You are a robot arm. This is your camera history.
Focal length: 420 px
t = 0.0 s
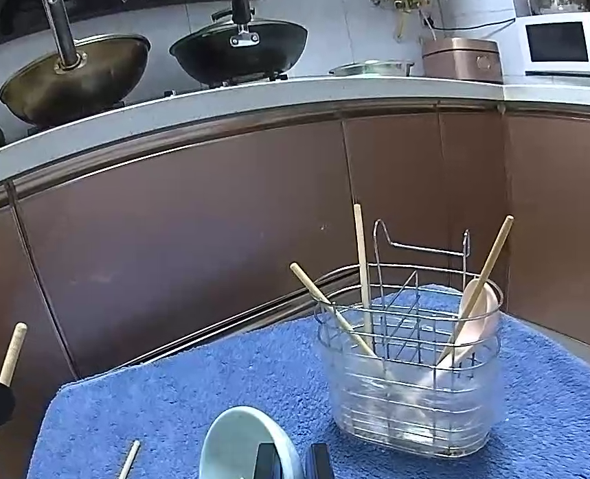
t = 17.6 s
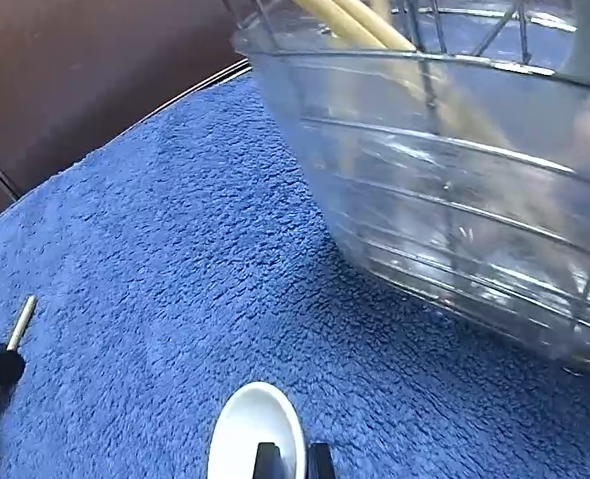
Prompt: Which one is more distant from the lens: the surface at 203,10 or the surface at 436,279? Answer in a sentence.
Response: The more distant is the surface at 203,10.

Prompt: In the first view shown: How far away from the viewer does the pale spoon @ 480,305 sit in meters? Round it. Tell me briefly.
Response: 0.27 m.

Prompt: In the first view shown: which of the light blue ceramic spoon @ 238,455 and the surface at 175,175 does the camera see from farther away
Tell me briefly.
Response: The surface at 175,175, I'd say.

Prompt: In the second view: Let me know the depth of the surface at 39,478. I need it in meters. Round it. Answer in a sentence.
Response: The depth is 0.14 m.

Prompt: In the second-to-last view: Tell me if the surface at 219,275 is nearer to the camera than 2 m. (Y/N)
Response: Y

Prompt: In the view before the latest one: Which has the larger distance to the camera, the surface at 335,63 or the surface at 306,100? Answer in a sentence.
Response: The surface at 335,63 is the more distant one.

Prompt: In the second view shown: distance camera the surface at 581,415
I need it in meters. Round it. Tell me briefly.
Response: Close to 0.10 m.

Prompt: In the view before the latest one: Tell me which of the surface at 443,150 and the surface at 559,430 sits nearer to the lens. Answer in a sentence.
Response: The surface at 559,430 sits closer.

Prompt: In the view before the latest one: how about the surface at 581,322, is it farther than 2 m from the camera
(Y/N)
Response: N

